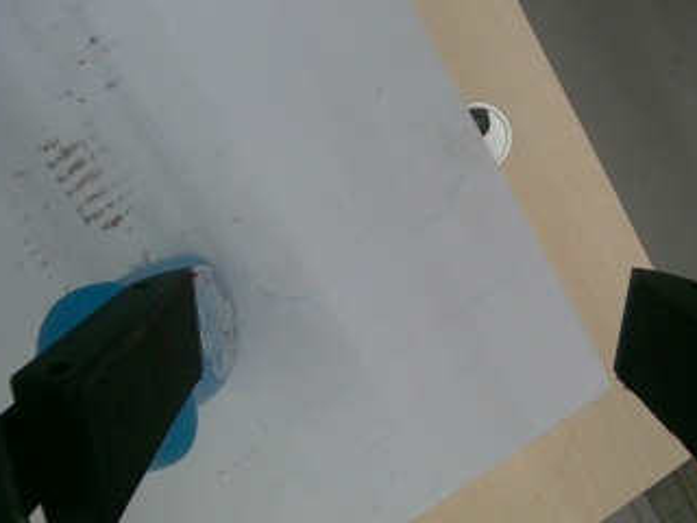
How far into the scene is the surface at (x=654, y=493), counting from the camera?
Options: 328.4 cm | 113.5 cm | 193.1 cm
113.5 cm
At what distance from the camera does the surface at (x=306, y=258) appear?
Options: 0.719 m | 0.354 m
0.354 m
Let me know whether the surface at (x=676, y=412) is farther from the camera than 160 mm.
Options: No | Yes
No
